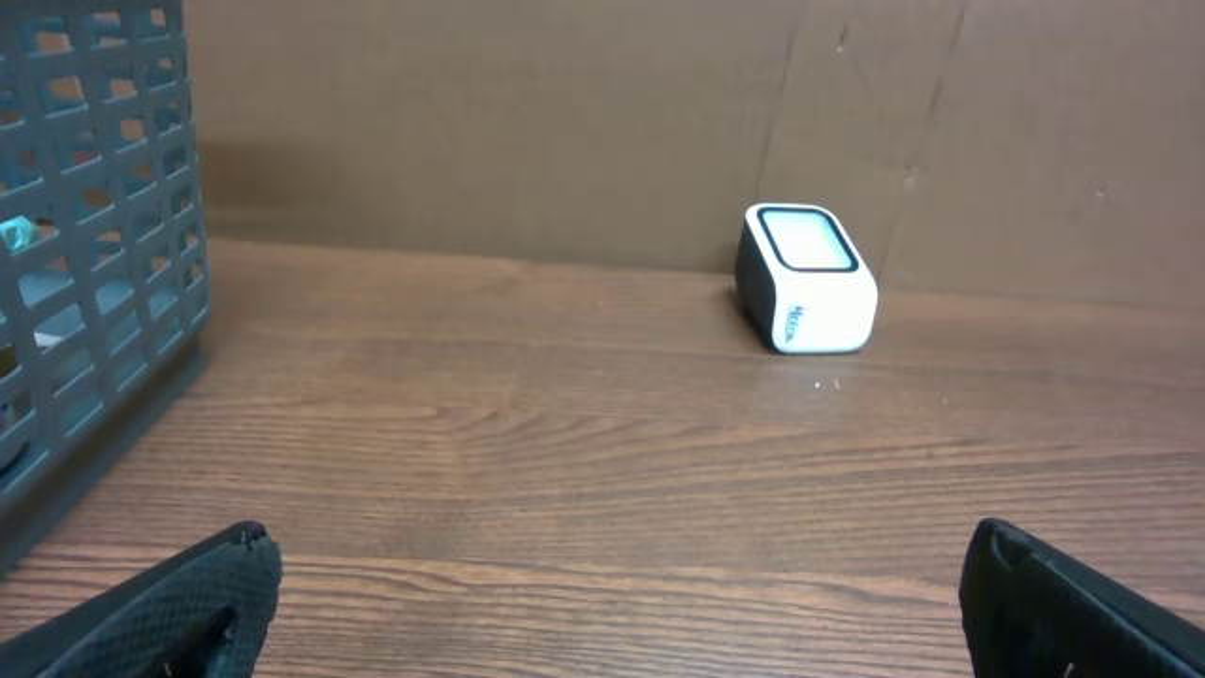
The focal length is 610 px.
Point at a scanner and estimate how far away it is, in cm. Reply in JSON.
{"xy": [808, 279], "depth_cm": 47.7}
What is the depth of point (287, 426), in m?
0.370
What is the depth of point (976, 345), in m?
0.535
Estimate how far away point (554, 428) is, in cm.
38.9
